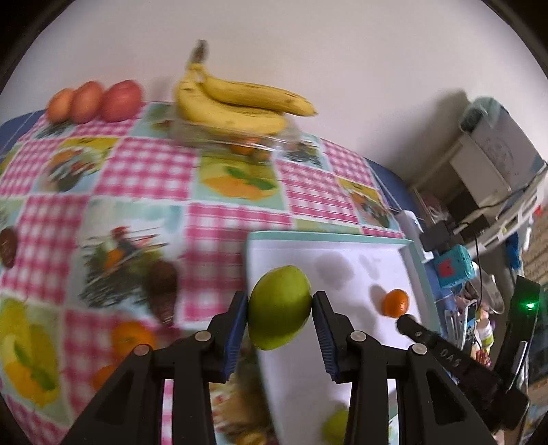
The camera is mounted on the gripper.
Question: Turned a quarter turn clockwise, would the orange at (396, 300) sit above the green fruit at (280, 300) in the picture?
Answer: no

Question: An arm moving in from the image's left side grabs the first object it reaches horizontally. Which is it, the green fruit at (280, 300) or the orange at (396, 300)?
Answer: the green fruit

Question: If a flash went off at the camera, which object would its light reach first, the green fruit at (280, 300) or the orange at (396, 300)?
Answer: the green fruit

